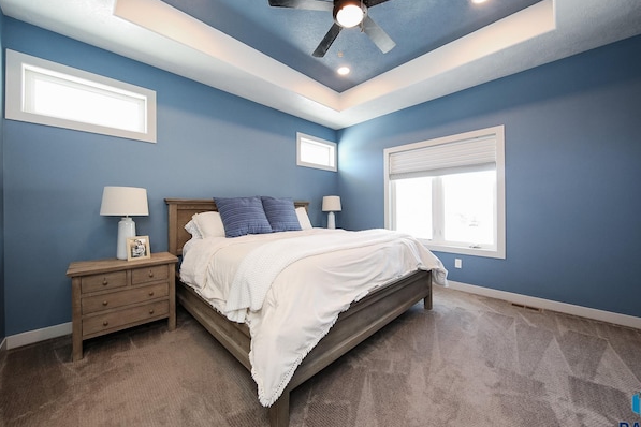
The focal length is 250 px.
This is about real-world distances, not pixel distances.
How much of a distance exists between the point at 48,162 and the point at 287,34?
8.26ft

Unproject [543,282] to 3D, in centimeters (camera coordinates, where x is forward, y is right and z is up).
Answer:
(267, 244, -75)

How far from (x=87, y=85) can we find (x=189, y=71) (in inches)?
36.8

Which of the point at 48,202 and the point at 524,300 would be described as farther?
the point at 524,300

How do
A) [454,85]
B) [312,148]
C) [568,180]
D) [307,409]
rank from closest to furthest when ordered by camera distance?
[307,409] < [568,180] < [454,85] < [312,148]

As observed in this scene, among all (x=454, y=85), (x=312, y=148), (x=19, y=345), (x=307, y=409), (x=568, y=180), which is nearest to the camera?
(x=307, y=409)

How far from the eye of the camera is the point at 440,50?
280cm

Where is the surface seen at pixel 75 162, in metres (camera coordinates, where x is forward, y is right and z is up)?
(2.26, -2.22, 0.47)

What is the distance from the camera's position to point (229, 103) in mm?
3274

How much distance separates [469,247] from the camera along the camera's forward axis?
3.24 meters

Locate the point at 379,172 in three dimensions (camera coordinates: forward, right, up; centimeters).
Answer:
(411, 100, 70)

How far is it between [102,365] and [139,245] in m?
0.92

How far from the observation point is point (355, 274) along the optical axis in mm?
1737

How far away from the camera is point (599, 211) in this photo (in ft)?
7.80

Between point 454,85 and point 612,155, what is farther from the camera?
point 454,85

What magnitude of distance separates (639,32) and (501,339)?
3000 millimetres

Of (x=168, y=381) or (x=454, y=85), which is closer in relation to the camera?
(x=168, y=381)

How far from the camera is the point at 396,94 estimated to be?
3.31 m

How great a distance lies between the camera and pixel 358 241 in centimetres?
211

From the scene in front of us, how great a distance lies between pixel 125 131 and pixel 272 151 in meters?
1.76

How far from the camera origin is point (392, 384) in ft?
5.16

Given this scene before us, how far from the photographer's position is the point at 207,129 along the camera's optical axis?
10.1 feet

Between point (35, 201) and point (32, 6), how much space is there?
59.8 inches
